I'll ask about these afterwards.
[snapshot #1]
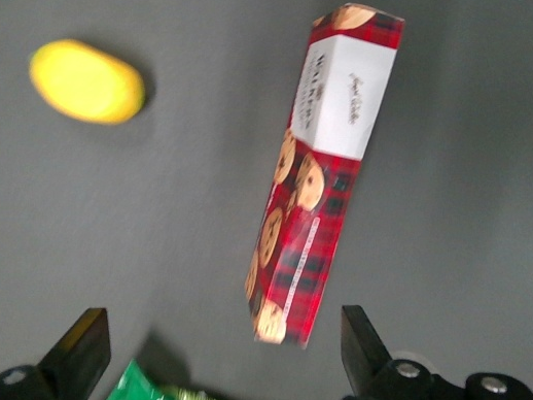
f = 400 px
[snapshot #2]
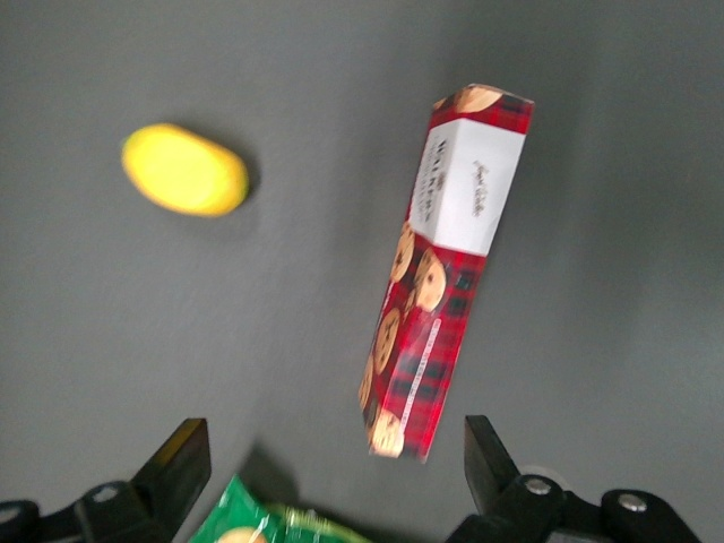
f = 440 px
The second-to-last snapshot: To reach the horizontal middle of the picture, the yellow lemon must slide right.
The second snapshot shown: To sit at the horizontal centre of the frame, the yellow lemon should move right.
